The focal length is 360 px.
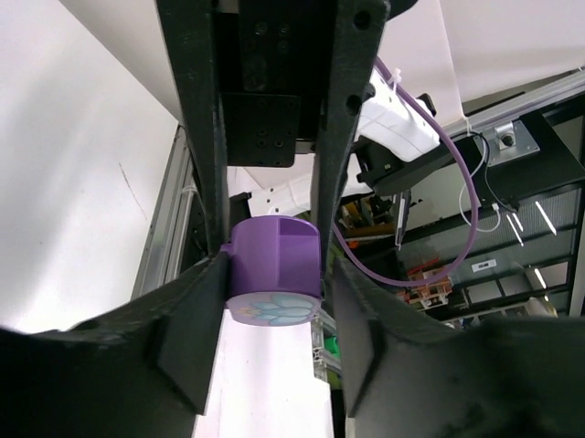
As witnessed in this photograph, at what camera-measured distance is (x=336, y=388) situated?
1115 millimetres

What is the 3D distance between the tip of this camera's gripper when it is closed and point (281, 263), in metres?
0.012

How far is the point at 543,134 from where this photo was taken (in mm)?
815

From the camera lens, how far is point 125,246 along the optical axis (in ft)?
1.740

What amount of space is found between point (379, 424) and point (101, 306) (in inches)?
18.72

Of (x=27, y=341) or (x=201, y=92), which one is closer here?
(x=27, y=341)

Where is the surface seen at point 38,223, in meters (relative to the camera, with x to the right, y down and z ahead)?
(-0.304, 0.001, 0.425)

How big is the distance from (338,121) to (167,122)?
656mm

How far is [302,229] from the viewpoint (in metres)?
0.148

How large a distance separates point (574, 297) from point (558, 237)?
0.795 m

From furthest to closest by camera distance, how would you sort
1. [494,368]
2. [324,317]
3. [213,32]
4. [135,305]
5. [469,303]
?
[469,303] > [324,317] > [213,32] > [135,305] > [494,368]

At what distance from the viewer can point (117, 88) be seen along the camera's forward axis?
63.1cm

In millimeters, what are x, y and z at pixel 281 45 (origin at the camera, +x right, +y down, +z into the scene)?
(-5, -81, 163)

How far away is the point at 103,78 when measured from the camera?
2.002 feet

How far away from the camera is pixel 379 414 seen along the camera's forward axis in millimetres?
71

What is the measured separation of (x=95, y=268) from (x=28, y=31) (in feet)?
1.166

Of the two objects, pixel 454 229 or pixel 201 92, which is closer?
pixel 201 92

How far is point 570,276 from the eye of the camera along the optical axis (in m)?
4.223

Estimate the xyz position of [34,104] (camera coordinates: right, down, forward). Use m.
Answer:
(-0.346, -0.158, 0.475)

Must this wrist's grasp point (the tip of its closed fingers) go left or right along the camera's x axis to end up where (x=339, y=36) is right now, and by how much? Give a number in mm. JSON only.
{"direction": "right", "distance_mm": 26}

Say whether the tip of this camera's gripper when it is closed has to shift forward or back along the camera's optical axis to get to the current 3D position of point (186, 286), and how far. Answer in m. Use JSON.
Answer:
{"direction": "back", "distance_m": 0.046}

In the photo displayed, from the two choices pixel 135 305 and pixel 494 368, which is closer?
pixel 494 368

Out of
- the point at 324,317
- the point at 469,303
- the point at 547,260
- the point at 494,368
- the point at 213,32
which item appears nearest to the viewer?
the point at 494,368

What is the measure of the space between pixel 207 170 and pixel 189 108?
2.8cm

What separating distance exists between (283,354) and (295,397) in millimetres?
97

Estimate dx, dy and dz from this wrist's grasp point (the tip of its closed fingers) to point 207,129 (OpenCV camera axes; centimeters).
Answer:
(-3.1, -5.8, 0.9)

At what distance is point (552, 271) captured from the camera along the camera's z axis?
4.315 m
